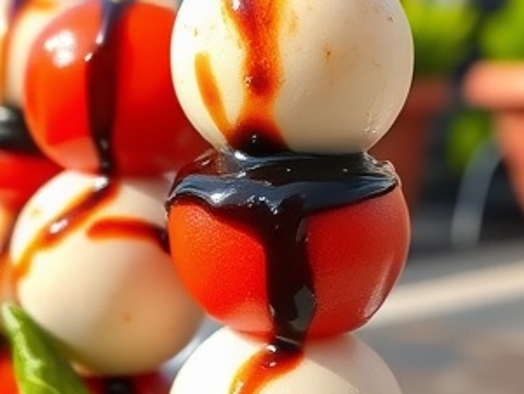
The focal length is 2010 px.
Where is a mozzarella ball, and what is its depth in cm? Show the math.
Location: (293, 51)
Endpoints: (171, 44), (413, 58)
Size in pixels = sqrt((413 - 171)^2 + (58 - 44)^2) = 242 px
Physical size ≈ 2.6 cm
Distance from the camera = focal length * physical size / size in pixels = 2010 * 2.6 / 242 = 21.6 cm
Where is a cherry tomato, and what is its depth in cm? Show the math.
Location: (286, 243)
Endpoints: (167, 224), (403, 262)
Size in pixels = sqrt((403 - 167)^2 + (262 - 224)^2) = 239 px
Physical size ≈ 2.6 cm
Distance from the camera = focal length * physical size / size in pixels = 2010 * 2.6 / 239 = 21.9 cm
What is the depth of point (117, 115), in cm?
24.5
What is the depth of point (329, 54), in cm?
21.2
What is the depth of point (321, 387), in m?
0.219
